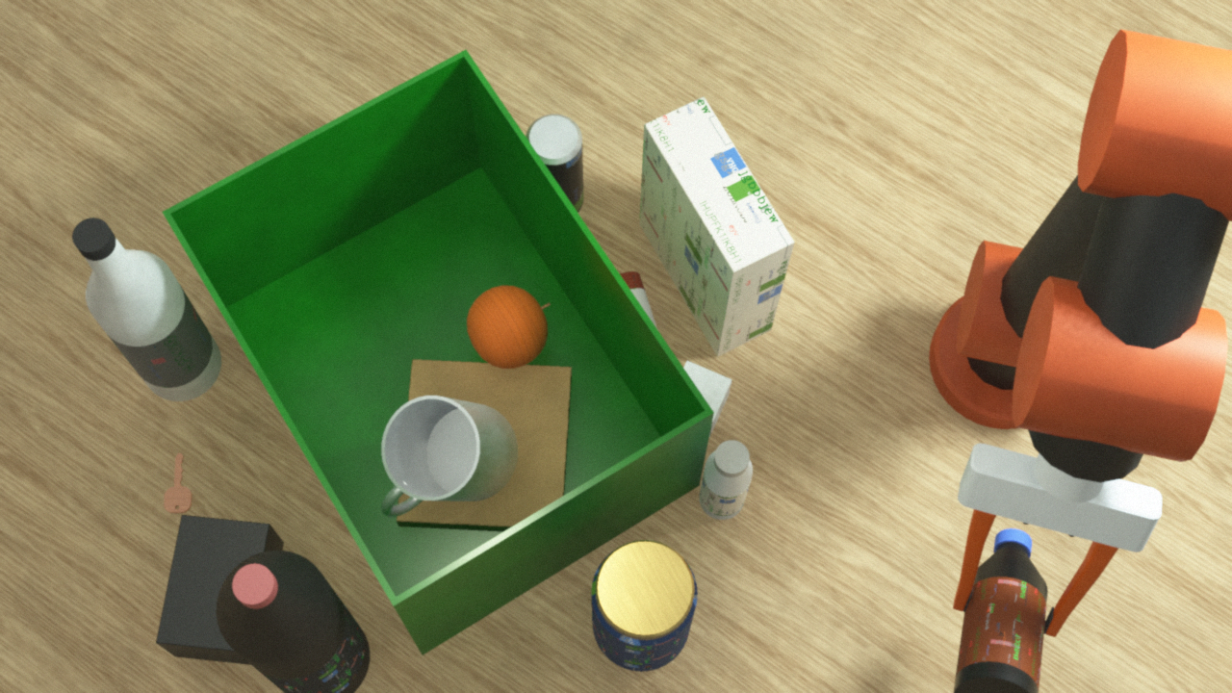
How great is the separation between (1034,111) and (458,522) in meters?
0.724

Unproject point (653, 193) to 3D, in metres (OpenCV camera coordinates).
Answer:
(0.034, -0.142, 1.534)

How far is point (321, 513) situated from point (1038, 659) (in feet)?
2.181

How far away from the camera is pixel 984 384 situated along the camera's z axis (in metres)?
1.550

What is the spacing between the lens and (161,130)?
1.678 metres

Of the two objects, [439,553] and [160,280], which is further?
[439,553]

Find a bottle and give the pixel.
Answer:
(726, 480)

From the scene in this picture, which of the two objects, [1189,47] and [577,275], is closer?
[1189,47]

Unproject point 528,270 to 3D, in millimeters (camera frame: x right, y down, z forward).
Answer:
(-86, -74, 1623)

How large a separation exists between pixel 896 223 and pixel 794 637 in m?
0.431

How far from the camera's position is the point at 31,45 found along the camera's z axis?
171.1cm

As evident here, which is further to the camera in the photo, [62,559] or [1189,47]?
[62,559]

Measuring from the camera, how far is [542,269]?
1.623m

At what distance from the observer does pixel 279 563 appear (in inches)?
49.35

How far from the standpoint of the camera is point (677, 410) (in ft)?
4.722

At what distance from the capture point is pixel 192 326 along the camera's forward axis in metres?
1.477

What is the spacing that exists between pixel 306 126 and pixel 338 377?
0.277 meters

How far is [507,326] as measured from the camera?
1.508m
